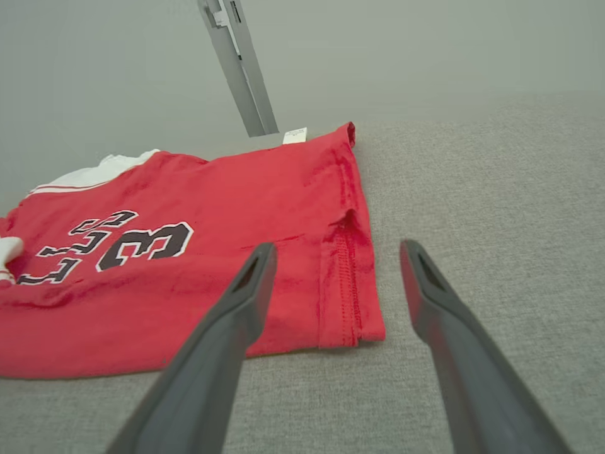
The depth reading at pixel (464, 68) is 60 centimeters.
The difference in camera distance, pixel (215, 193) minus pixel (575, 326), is 15 centimeters.
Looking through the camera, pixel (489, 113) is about 34 centimeters away.
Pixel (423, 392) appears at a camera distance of 14 centimeters.
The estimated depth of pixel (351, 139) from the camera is 31 centimeters.
